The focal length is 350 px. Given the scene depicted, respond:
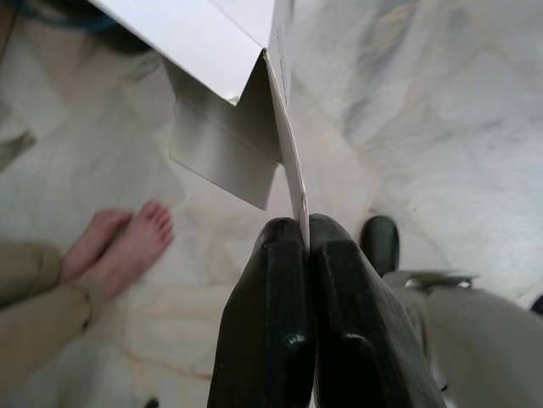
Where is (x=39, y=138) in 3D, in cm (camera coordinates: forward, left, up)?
(84.7, 57.4, 15.9)

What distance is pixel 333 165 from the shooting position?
2.184ft

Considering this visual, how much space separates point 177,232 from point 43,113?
1.576 feet

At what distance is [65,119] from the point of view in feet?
2.761

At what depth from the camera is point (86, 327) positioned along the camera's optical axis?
25.37 inches

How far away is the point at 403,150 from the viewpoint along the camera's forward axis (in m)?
0.646

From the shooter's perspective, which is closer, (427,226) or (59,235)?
(427,226)

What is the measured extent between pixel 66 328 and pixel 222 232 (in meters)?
0.311

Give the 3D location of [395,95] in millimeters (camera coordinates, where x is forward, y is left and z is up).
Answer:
(655, -236, 206)

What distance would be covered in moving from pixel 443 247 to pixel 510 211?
133mm

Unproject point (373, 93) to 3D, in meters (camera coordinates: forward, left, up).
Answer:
(0.661, -0.196, 0.211)

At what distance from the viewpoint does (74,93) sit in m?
0.844

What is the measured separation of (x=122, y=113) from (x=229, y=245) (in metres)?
0.418

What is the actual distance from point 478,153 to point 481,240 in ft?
0.516

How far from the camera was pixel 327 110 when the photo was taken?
2.213 ft

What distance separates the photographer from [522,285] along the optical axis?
599mm

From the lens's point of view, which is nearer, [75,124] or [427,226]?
[427,226]

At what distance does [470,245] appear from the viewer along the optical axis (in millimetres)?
617

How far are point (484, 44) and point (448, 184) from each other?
270 millimetres

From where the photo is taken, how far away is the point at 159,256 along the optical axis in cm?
72.7

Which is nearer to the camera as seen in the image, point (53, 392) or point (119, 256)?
point (119, 256)
